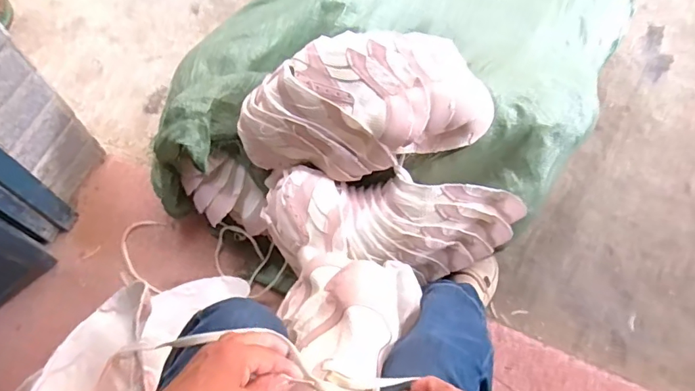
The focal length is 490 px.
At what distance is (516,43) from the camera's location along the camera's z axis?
2.778 feet

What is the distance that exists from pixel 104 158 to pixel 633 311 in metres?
1.084

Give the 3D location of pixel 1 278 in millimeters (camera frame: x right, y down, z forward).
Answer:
(-555, 133, 797)

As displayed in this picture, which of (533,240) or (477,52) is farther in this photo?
(533,240)

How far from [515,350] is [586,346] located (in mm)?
141

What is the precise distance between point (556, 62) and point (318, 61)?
41.4 centimetres

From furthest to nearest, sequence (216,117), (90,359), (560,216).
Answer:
(560,216) > (216,117) > (90,359)

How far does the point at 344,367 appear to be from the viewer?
433 millimetres

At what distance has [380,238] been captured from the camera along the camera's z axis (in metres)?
0.746

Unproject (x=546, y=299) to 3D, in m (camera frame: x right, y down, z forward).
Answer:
(0.385, 0.202, 0.954)

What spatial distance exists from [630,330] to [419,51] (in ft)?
2.106

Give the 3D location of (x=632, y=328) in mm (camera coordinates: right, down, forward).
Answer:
(520, 243, 895)

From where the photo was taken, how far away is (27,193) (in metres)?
0.824

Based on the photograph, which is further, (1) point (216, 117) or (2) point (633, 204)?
(2) point (633, 204)

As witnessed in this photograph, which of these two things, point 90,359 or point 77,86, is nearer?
point 90,359

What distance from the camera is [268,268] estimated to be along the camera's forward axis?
90.7 cm

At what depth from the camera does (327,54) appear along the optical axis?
2.338 ft

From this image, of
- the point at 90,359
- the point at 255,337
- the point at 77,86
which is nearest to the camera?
the point at 255,337

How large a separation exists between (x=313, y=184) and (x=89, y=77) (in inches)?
29.58

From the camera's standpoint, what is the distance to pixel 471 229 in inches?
29.89

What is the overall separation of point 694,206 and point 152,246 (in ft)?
3.770

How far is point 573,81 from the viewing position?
0.822 meters

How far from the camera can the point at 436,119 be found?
2.350 ft
